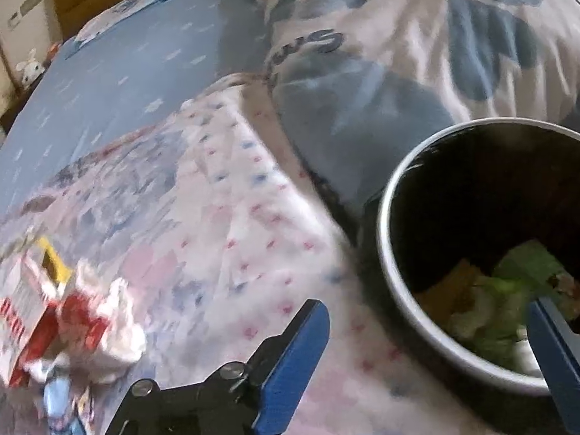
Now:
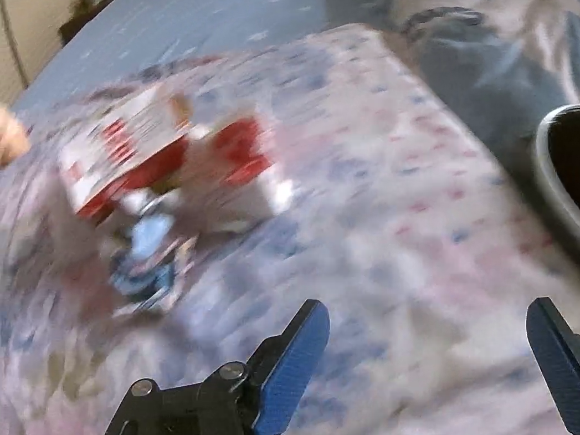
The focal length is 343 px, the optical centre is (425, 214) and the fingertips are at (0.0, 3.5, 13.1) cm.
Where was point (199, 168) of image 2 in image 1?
[67, 333]
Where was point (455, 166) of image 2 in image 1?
[288, 269]
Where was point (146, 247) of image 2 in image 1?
[58, 406]
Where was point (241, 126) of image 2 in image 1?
[73, 299]
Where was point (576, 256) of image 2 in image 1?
[434, 366]
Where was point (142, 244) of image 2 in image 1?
[54, 405]
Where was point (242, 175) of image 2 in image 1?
[91, 340]
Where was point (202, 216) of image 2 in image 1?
[86, 371]
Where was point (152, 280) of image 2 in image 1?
[69, 433]
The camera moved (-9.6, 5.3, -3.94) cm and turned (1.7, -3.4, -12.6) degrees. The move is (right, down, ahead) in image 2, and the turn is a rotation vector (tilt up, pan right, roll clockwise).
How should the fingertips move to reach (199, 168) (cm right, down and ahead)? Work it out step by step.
Same point in image 1: (67, 333)
Lens distortion: too large to triangulate
Depth ≈ 15.7 cm
Right of the camera ≈ -12.4 cm
Down from the camera ≈ -2.5 cm
From the fingertips = (right, down, depth) - fingertips = (-12.4, -2.5, 15.7) - (0.0, 3.5, 13.1) = (-12.4, -6.0, 2.6) cm
Is that point where the fingertips would close? no
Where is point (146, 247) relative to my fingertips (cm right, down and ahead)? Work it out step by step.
Same point in image 1: (58, 406)
Lens distortion: too large to triangulate
Depth ≈ 13.3 cm
Right of the camera ≈ -14.4 cm
Down from the camera ≈ 1.7 cm
From the fingertips = (right, down, depth) - fingertips = (-14.4, 1.7, 13.3) - (0.0, 3.5, 13.1) = (-14.4, -1.8, 0.2) cm
Is that point where the fingertips would close? no
